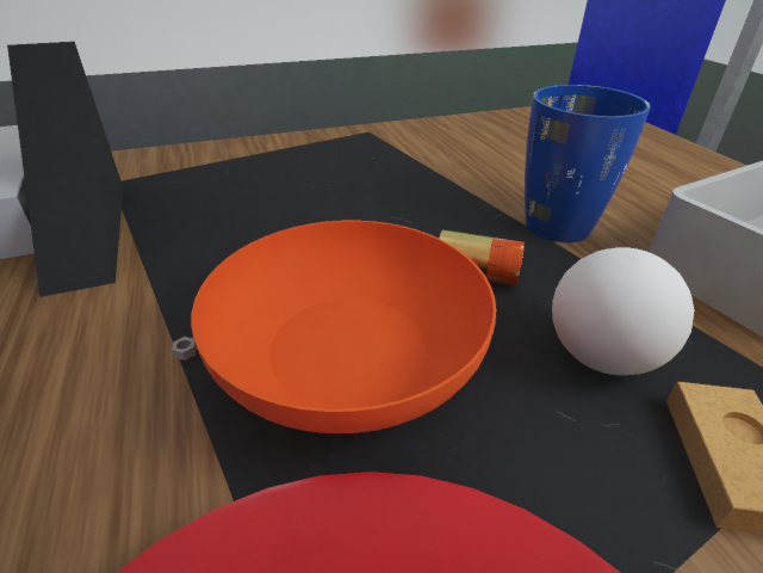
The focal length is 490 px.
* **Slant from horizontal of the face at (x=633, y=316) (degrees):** 57
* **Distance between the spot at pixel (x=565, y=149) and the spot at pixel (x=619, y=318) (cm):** 16.0
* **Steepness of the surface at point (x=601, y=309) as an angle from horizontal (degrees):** 61
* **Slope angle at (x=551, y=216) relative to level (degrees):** 79
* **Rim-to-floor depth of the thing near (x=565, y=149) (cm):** 10.7
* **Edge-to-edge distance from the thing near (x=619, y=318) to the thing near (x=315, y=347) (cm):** 3.8
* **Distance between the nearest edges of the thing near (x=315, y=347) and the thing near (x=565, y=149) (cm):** 11.9
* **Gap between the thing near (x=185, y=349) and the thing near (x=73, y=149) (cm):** 9.9
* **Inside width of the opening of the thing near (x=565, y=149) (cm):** 7.9
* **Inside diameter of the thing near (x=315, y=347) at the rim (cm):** 16.5
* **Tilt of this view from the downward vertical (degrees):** 53
